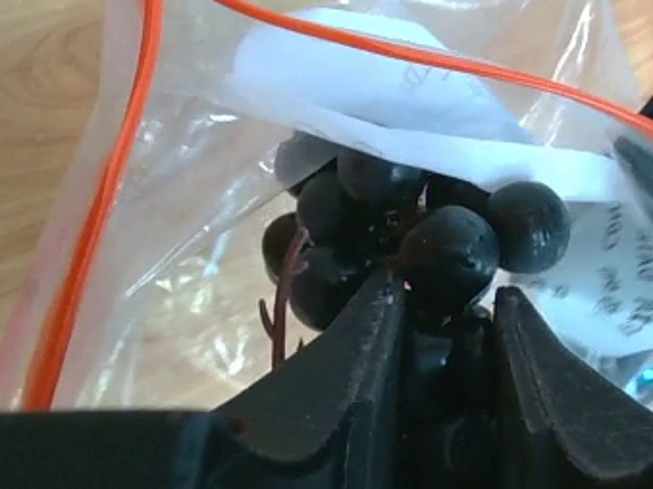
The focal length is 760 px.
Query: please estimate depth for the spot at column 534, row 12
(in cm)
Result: I'd say 35.8 cm.
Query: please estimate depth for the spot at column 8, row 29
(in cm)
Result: I'd say 19.8 cm.
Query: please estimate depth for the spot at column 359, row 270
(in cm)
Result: I'd say 15.1 cm.
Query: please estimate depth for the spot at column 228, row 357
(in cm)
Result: I'd say 25.5 cm.
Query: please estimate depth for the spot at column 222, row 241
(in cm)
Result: I'd say 24.9 cm.
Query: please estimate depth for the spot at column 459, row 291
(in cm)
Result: I'd say 13.1 cm.
